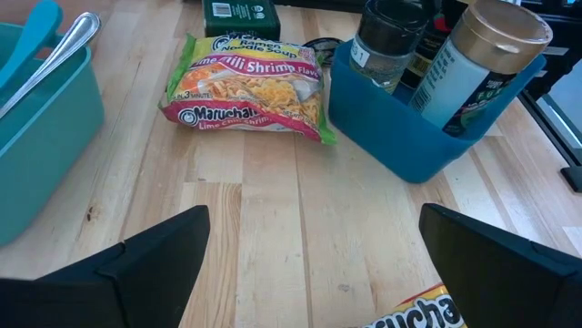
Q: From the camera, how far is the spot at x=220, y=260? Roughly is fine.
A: That's 8 inches.
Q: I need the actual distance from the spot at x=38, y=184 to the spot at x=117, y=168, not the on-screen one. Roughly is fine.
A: About 2 inches apart.
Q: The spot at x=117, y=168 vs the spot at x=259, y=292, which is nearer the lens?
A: The spot at x=259, y=292, by the look of it.
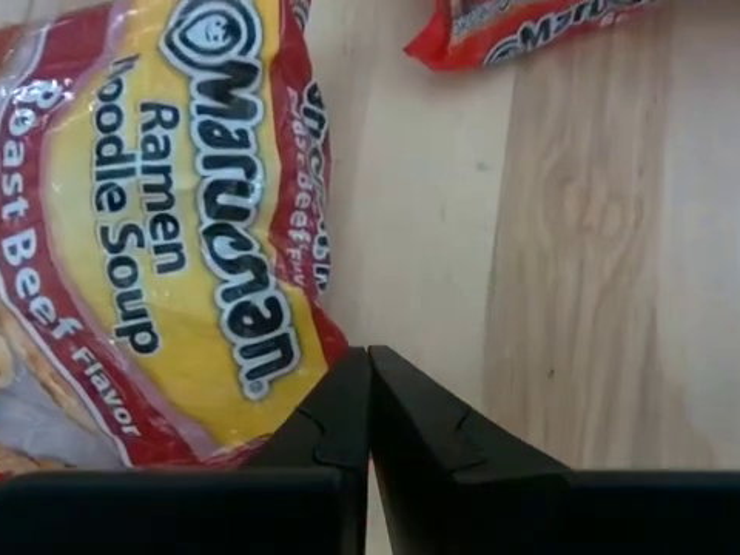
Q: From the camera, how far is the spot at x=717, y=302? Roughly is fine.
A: That's 6 inches.
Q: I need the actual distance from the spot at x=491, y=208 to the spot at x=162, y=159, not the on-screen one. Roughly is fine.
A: About 4 inches apart.
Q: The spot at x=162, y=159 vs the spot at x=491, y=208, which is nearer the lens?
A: The spot at x=162, y=159, by the look of it.
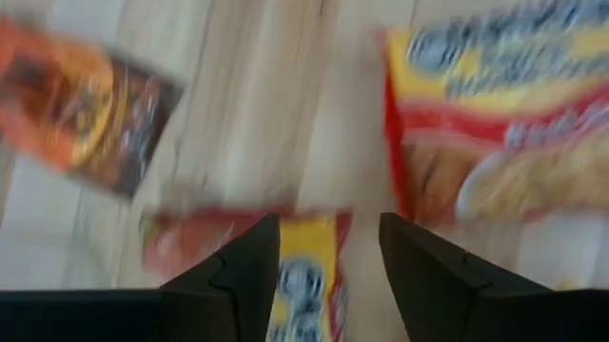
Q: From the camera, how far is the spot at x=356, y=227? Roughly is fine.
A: That's 7 inches.
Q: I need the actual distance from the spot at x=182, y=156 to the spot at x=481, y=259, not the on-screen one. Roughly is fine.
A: About 7 inches apart.
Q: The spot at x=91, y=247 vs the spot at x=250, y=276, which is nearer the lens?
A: The spot at x=250, y=276, by the look of it.
